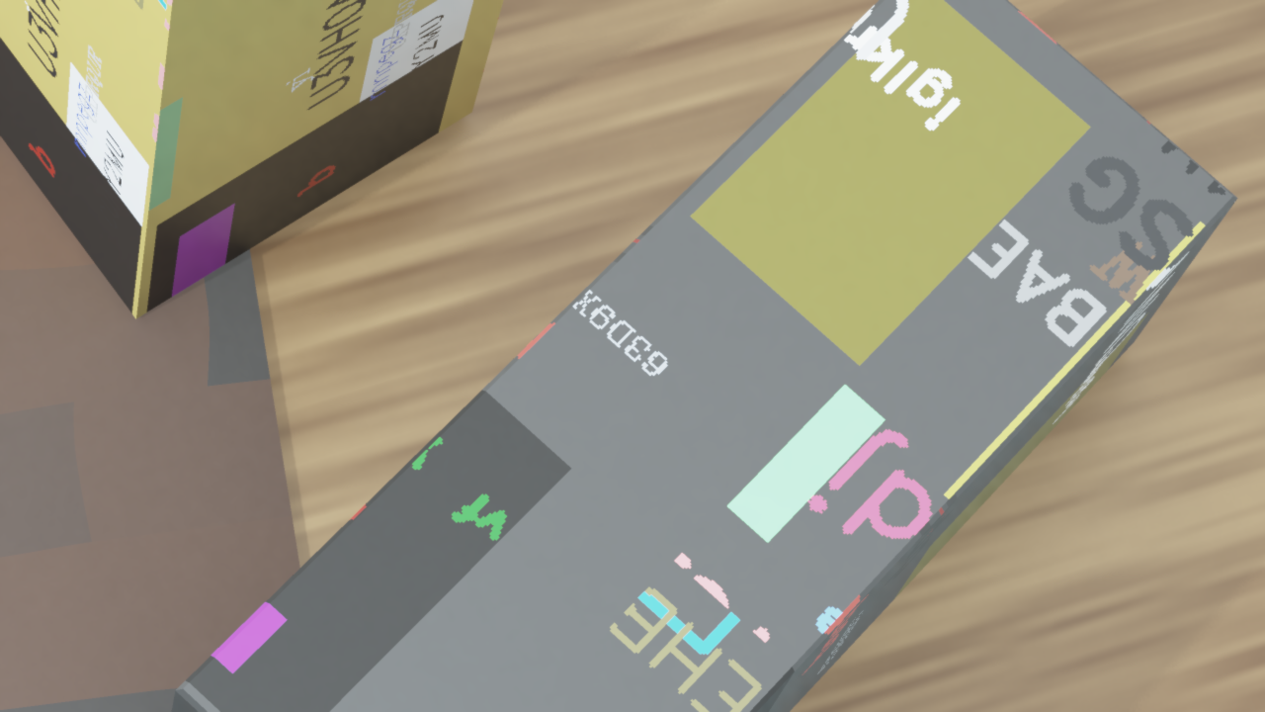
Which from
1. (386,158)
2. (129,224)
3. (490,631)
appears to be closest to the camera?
(490,631)

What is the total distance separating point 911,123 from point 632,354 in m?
0.065

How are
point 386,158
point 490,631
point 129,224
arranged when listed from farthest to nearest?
point 386,158, point 129,224, point 490,631

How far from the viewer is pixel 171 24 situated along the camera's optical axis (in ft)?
1.962

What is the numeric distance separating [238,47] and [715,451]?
0.099m

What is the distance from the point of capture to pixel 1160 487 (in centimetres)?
72.5

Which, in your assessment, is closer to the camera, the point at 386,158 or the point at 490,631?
the point at 490,631

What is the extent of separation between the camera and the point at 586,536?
631 millimetres

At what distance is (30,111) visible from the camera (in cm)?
68.7

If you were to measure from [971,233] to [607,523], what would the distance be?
0.268 feet

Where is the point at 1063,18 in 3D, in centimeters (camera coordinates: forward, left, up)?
(75.9, -8.2, 6.4)

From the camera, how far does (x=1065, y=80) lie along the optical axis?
676 millimetres

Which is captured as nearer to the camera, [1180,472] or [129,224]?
[129,224]

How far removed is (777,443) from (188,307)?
0.122 meters

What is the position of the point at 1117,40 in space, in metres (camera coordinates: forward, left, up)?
(0.759, -0.092, 0.060)

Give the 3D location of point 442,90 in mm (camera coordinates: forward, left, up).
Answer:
(707, 34, 47)

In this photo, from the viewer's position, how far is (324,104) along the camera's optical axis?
67.3 cm

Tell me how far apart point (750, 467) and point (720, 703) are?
4.0 centimetres

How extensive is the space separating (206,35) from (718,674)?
5.02 inches

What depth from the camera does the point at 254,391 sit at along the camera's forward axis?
2.304 feet

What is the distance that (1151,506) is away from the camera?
0.723 m

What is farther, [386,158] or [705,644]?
[386,158]

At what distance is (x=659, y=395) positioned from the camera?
64.2 centimetres
